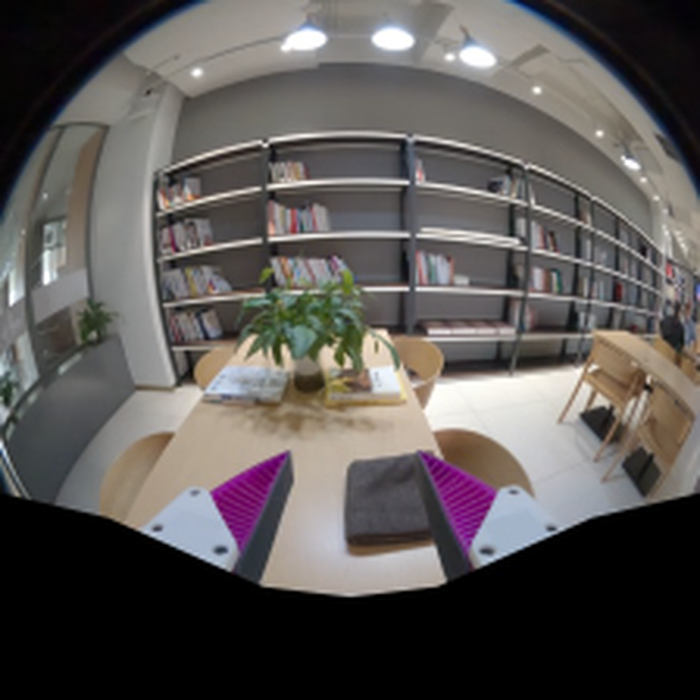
Depth of the spot at pixel (389, 464) from the viewer?
0.48 m.
Is the spot at pixel (457, 245) nearer to the point the photo was taken from than the spot at pixel (317, 404)?
No.
How far into the scene is the spot at pixel (532, 460), counting from the camera?
1.33 m.
Tell me which of the spot at pixel (254, 226) and the spot at pixel (317, 420) is more distant from the lens.
The spot at pixel (254, 226).
distance from camera to the spot at pixel (292, 176)?
1.75 m.
